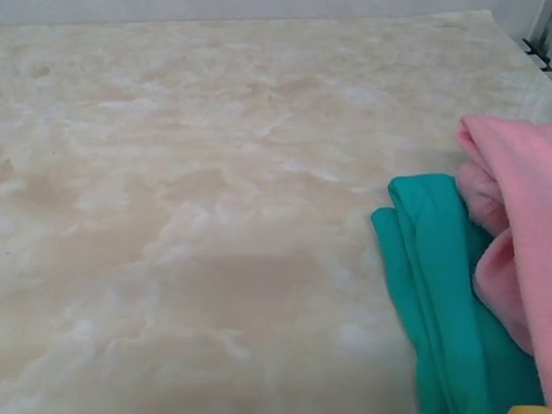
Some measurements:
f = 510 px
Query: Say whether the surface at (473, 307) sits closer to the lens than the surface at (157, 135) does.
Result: yes
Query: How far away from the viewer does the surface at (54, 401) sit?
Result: 18.1 centimeters
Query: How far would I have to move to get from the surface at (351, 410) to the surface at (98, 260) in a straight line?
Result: 13.3 centimeters
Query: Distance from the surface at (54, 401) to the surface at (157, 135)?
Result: 17.5 centimeters
